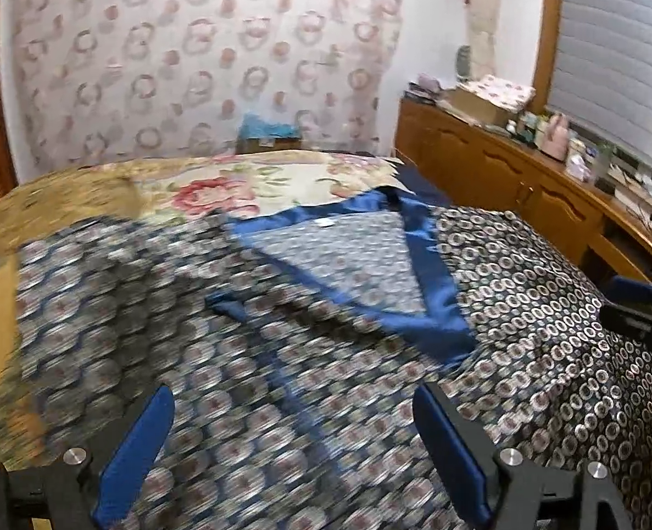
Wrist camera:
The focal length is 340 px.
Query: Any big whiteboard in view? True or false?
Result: false
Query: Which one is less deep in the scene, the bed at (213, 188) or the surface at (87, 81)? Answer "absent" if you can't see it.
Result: bed at (213, 188)
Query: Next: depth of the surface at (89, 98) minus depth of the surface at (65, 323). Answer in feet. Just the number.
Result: 4
